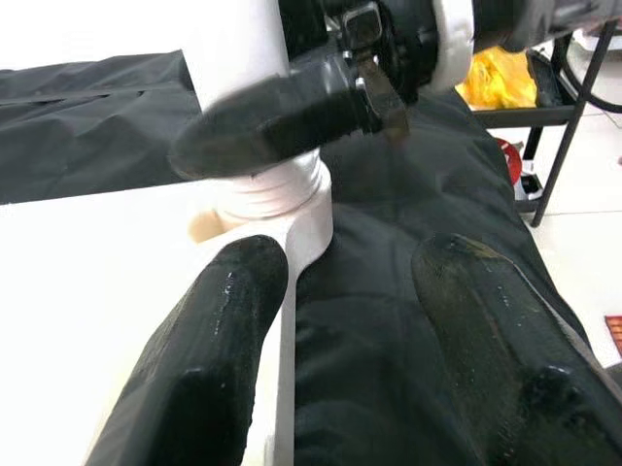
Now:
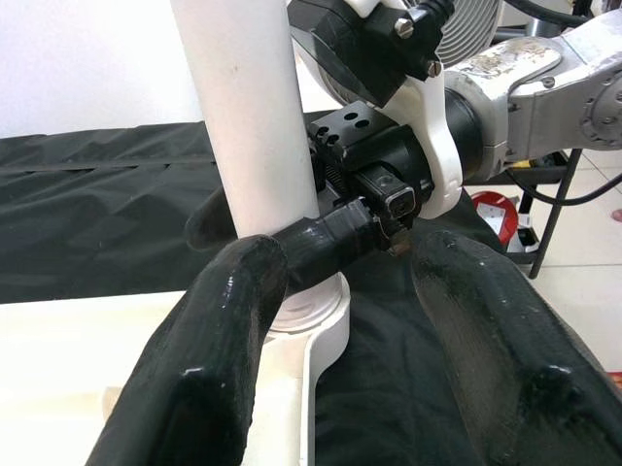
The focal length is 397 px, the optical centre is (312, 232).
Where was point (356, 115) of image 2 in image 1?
out of view
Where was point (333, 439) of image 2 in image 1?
[313, 343]
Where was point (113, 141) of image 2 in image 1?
[84, 71]
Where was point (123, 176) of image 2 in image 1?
[94, 103]
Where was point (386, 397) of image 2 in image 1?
[372, 301]
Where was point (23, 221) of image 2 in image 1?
out of view
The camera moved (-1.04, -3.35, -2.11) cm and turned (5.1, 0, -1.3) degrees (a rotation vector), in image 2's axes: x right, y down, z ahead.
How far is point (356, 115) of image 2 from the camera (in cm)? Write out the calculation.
In image 1: out of view, so can't triangulate
Depth by eye ≈ 17.9 cm
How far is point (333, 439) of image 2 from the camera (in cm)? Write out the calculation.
In image 1: (313, 343)
Lens distortion: small
Corrected for the turn = (313, 343) rotated by (-5.1, 0, 1.3) degrees = (310, 382)
Parallax in y = 382 - 439 = -57 px
Pixels from centre = 382 - 232 = 150 px
Depth = (focal length × move down - pixels from centre × move ahead) / parallax = (397 × (-3.35) - 150 × (-2.11)) / (-57) = (-1329.95 - (-316.5)) / (-57) = -1013.45 / (-57) = 17.8 cm
